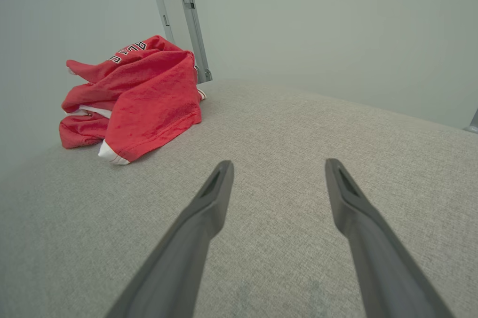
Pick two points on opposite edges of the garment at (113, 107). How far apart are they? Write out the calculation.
Physical size ~ 21.9 cm
Edge pixels: (60, 122), (195, 84)
Apparent size = sqrt((195 - 60)**2 + (122 - 84)**2) = 140 px
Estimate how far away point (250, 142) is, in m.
0.30
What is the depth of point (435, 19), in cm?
49.4
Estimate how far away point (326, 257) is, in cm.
17.2
